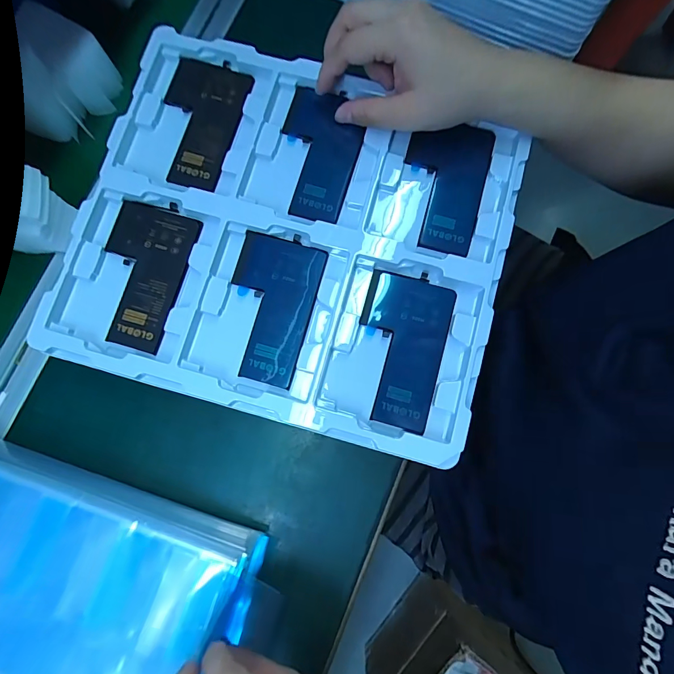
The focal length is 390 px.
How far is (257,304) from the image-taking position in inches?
11.67

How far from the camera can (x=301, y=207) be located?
30.8 cm

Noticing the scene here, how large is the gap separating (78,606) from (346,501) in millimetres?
188

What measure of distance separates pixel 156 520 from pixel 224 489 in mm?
51

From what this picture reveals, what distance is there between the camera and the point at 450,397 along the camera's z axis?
0.917 feet

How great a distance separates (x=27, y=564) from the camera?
261mm

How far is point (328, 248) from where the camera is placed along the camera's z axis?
0.973ft

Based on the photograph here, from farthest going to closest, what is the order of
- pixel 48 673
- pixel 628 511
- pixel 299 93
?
1. pixel 299 93
2. pixel 48 673
3. pixel 628 511

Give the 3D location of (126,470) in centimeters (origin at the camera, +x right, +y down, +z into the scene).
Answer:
(-16.5, 10.4, 30.6)

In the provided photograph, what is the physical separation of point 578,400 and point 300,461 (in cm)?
19.6

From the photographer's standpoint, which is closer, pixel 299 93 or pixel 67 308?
pixel 67 308

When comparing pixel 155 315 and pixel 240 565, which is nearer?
pixel 240 565

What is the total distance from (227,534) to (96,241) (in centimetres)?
24.2

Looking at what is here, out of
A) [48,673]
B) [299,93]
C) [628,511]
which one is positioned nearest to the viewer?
[628,511]

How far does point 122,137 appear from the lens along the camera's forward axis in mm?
316

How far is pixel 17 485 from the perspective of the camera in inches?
10.62

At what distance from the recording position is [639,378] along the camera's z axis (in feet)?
0.630

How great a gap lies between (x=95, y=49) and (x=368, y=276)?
0.313 metres

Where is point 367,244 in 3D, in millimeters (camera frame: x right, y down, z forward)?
(23, -69, 295)

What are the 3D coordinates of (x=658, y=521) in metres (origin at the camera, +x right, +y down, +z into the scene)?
(0.135, 0.077, 0.164)

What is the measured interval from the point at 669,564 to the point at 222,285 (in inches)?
11.46

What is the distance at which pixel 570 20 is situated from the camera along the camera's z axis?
299mm
